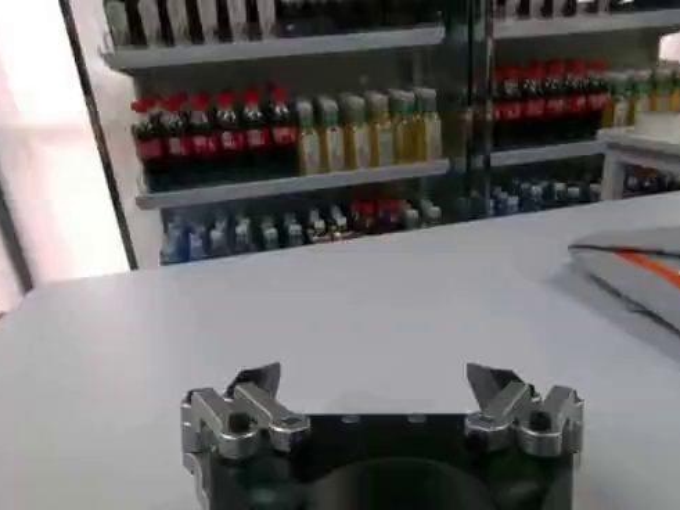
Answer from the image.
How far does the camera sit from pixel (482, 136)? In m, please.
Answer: 1.22 meters
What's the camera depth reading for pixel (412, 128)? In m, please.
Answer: 1.32 meters
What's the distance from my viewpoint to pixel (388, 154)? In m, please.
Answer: 1.32 meters
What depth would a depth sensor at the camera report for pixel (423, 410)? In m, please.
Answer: 0.27 meters
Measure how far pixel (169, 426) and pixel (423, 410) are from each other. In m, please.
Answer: 0.16 meters
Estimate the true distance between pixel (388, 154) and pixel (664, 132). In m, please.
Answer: 0.70 meters
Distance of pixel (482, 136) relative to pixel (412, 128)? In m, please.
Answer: 0.21 meters
